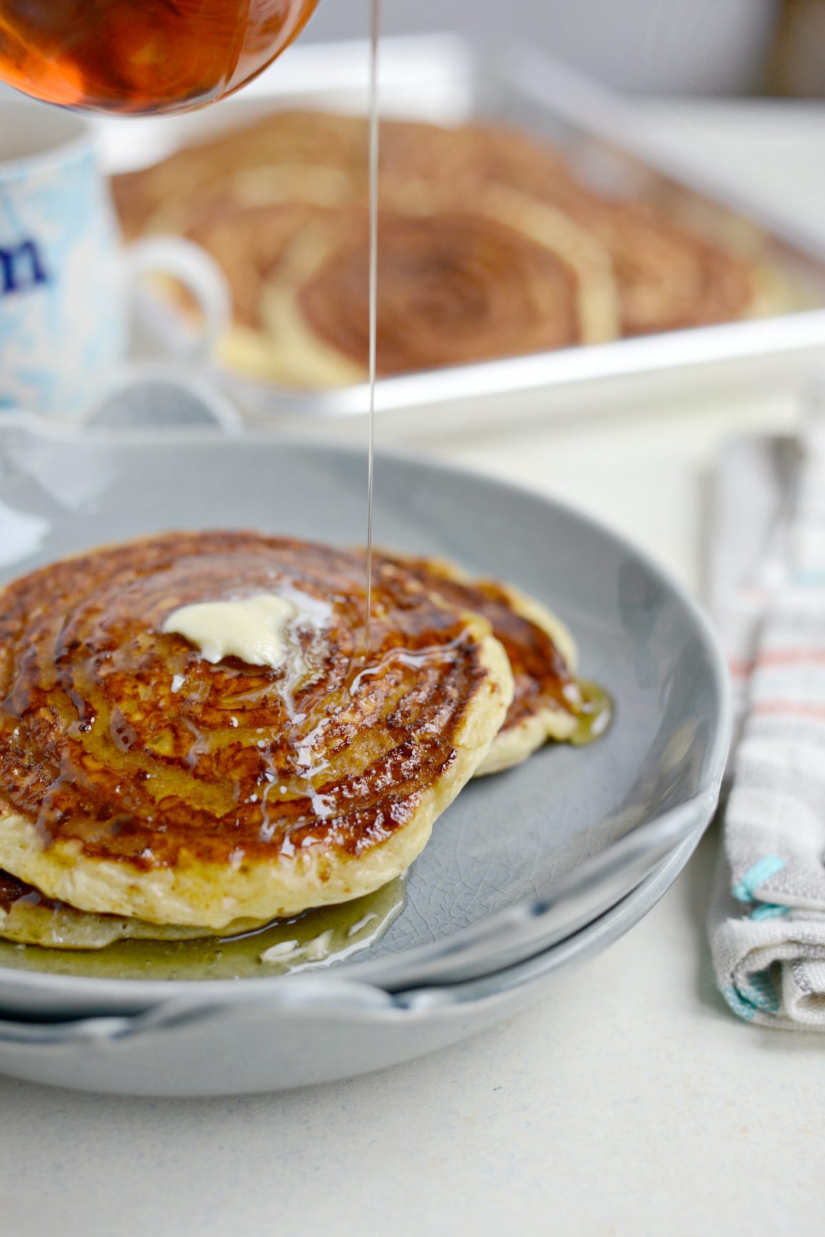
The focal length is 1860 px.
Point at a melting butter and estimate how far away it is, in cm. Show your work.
Location: (236, 629)
Edges: (163, 626), (287, 630)
Size in the image = √((287 - 163)² + (630 - 626)²) = 124 px
True size ≈ 2.6 cm
Depth = focal length × true size / size in the image = 1860 × 2.6 / 124 = 39.0 cm
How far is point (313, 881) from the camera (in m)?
0.365
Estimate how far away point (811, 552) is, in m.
0.481
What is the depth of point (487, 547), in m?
0.454
